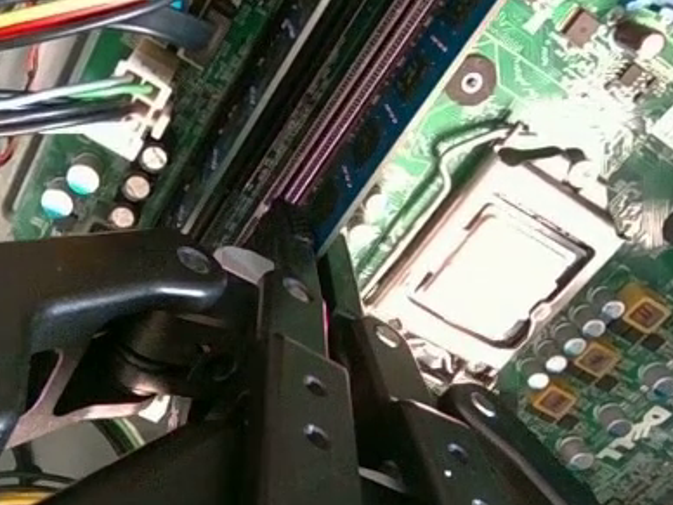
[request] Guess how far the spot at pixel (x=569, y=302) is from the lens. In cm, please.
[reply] 19.9 cm
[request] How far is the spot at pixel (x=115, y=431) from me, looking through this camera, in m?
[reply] 0.203 m
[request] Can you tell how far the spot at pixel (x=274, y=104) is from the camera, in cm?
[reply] 15.6 cm
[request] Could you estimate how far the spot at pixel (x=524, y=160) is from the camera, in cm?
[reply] 17.7 cm
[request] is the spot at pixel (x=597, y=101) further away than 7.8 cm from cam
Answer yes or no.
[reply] Yes
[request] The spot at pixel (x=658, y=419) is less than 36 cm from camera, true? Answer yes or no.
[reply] Yes
